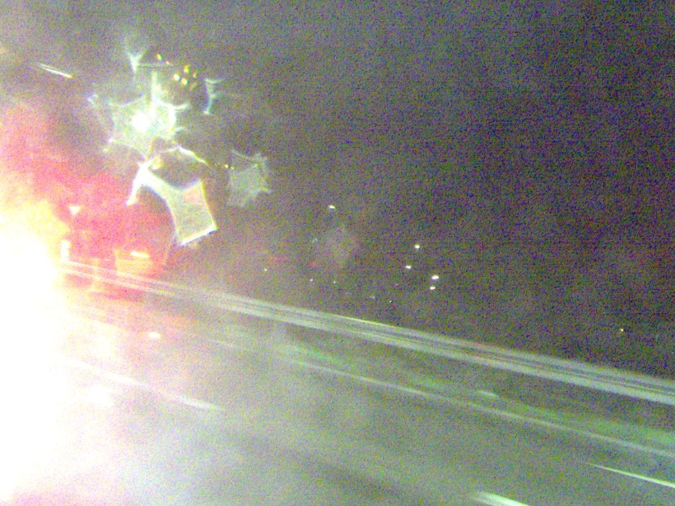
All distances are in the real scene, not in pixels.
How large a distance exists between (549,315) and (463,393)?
5180 millimetres

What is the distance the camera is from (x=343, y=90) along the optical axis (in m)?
3.13

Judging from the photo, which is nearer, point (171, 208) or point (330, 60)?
point (330, 60)

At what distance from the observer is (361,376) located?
10197mm

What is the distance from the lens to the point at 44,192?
120 ft

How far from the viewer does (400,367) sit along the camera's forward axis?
35.4 ft

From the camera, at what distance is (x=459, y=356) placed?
31.9ft

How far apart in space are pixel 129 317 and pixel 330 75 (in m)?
12.1

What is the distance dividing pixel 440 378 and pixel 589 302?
405 centimetres

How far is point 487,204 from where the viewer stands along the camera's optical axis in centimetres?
1427

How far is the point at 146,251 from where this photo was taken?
2794 cm

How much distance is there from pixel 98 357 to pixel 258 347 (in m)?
3.28

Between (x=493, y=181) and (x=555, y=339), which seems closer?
(x=555, y=339)

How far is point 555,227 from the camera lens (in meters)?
13.2

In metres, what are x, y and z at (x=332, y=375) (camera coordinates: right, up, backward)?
(-0.06, -1.84, -10.63)

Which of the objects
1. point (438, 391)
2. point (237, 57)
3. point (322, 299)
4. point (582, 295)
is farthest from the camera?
point (322, 299)

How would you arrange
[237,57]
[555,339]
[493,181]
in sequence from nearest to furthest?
[237,57]
[555,339]
[493,181]

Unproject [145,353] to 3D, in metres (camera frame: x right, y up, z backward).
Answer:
(-2.61, -1.34, -9.84)

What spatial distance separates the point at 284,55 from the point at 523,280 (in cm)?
1113

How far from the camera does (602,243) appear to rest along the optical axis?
44.2 ft

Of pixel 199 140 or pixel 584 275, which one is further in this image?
pixel 199 140

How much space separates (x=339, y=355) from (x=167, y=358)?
2.85m

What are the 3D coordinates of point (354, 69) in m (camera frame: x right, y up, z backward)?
(0.10, 0.92, -3.58)
